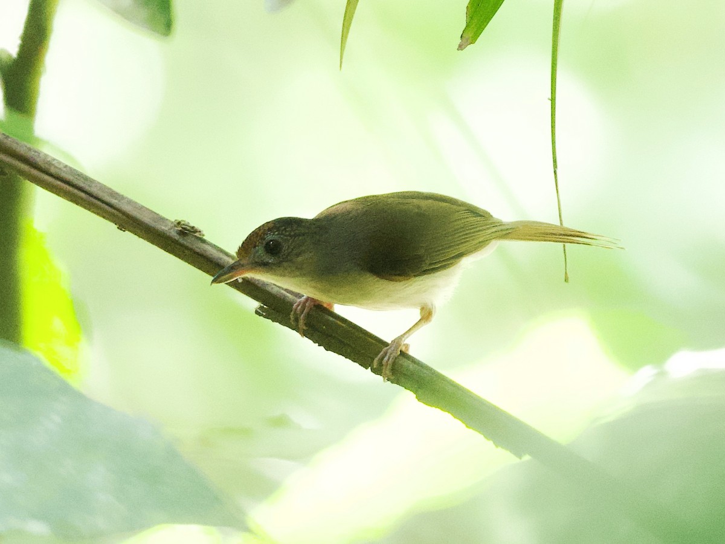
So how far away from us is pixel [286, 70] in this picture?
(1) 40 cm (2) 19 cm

(1) 40 cm

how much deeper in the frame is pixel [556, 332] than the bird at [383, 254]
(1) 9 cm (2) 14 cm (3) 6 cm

(3) 6 cm

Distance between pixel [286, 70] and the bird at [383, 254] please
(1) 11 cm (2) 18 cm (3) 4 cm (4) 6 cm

(1) 11 cm

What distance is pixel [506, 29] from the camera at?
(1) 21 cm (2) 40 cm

(2) 40 cm

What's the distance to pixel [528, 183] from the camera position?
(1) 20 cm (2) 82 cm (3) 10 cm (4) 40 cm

(4) 40 cm

